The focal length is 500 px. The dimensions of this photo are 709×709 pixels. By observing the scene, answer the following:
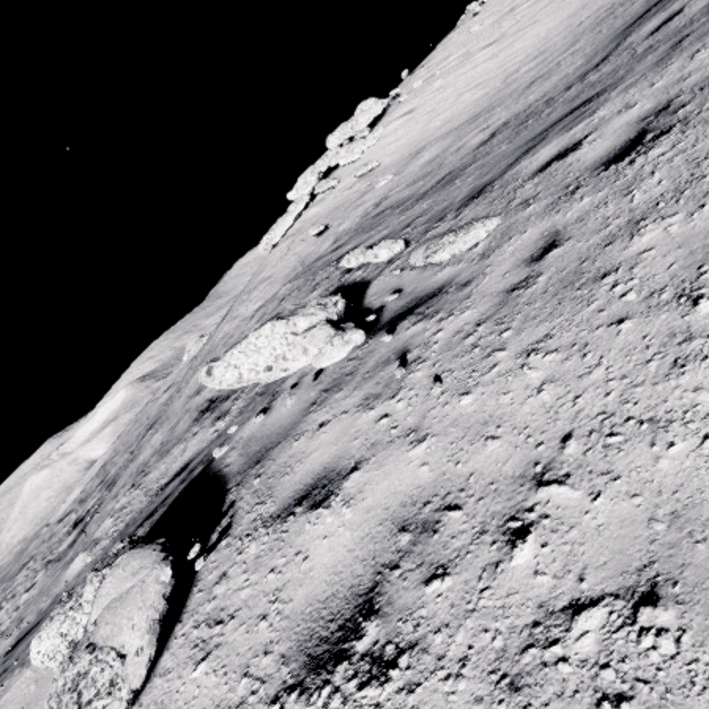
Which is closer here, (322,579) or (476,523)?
(476,523)

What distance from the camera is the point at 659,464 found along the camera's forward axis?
1.71 m

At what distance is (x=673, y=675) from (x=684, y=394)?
0.97 meters

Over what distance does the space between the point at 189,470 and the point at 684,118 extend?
5.97 m

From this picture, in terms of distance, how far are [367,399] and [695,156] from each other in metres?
2.76

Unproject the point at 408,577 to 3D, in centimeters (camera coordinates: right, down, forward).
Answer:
(23, 92, 214)

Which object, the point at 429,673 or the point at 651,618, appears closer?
the point at 651,618

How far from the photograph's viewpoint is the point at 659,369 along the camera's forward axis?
2.00m

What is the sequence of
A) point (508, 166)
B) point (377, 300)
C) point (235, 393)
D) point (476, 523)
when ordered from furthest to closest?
point (235, 393), point (508, 166), point (377, 300), point (476, 523)

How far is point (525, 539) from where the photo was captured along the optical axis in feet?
6.16

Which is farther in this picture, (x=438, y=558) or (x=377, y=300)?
(x=377, y=300)

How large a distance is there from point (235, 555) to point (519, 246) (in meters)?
3.00

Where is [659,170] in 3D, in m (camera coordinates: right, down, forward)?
(2.13, -1.29, 3.27)

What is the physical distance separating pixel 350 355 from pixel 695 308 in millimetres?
2948

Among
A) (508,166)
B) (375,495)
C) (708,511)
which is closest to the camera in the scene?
(708,511)

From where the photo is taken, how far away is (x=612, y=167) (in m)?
3.86

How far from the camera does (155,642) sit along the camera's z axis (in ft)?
9.56

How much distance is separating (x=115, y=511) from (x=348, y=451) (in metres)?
5.70

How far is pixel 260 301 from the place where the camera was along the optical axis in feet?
45.9

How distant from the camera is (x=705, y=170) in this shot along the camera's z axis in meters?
2.87

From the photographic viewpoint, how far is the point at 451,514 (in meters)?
2.23

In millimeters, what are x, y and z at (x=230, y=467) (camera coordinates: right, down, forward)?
(-1030, 942, 4467)

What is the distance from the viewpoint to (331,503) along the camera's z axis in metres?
2.94
